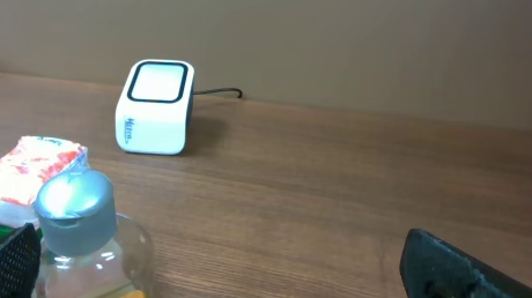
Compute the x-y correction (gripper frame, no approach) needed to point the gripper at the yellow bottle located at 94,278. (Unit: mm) left by 55, down by 64
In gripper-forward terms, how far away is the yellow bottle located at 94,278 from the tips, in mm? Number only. 45
